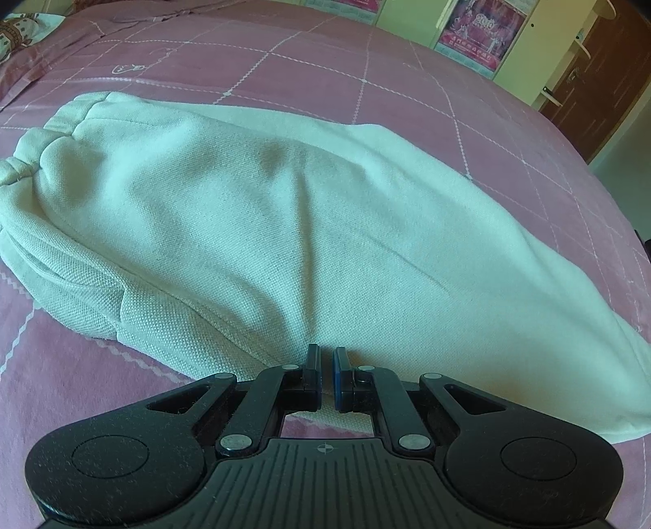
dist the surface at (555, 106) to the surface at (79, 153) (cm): 279
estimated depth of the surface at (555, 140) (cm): 70
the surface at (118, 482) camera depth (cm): 4
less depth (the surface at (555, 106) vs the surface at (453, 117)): surface at (453, 117)
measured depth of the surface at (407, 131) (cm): 33
